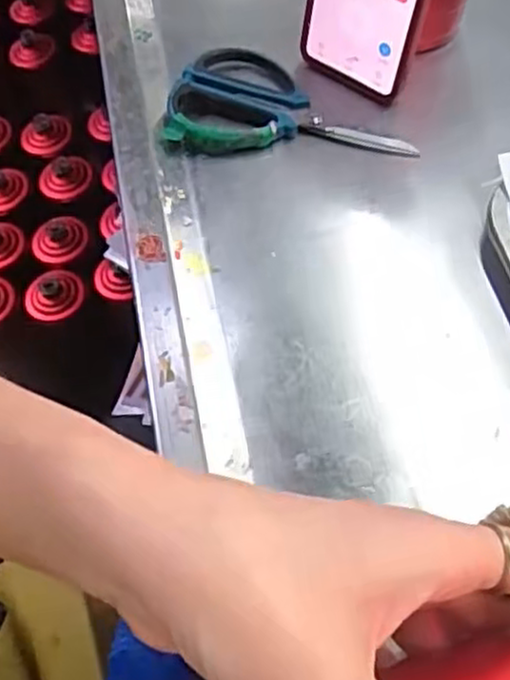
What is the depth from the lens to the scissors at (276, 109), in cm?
48.9
